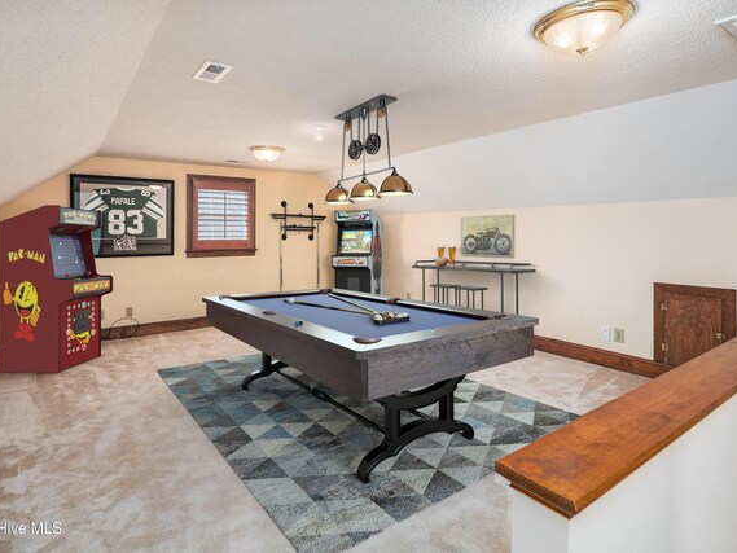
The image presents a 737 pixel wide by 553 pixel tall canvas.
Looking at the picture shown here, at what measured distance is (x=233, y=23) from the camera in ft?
6.98

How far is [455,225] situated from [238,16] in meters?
4.29

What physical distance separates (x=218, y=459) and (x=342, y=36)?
239 cm

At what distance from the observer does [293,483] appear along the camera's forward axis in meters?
2.31

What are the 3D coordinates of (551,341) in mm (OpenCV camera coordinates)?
(1963, 697, 4897)

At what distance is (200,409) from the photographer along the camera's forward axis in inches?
129

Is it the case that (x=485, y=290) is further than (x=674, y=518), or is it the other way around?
(x=485, y=290)

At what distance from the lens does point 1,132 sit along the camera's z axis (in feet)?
7.71

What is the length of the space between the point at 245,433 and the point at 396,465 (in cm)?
104

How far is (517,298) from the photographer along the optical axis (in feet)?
16.6

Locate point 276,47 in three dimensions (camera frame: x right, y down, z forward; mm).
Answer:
(-494, -1229, 2404)

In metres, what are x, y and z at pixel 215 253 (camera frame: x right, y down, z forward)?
(-2.13, -0.33, 6.24)

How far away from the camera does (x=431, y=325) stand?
2.70m

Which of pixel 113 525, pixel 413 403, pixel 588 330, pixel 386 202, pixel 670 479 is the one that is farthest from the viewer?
pixel 386 202

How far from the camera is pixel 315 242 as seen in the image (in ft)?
23.6

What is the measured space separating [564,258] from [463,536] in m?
3.53

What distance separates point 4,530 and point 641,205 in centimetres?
490

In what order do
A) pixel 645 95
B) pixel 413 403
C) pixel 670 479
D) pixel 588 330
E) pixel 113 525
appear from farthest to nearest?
pixel 588 330 → pixel 645 95 → pixel 413 403 → pixel 113 525 → pixel 670 479

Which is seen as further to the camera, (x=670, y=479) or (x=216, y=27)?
(x=216, y=27)

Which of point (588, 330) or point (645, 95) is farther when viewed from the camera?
point (588, 330)

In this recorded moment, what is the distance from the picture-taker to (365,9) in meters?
2.00

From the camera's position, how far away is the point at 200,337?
223 inches

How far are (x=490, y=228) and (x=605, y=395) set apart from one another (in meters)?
2.46
